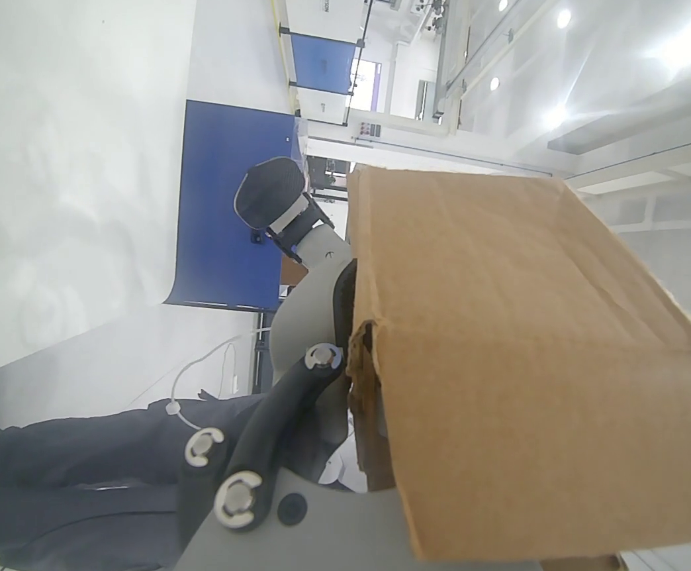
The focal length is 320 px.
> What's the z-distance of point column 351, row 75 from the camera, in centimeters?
Roughly 470.9 centimeters.
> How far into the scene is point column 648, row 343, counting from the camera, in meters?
That's 0.069 meters.
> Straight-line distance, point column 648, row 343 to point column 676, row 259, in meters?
Around 5.601 meters.
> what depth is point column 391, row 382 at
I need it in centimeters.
Approximately 6.5 centimeters.
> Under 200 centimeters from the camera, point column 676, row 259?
No
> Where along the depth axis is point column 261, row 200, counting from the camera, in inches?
It's roughly 9.5 inches from the lens.
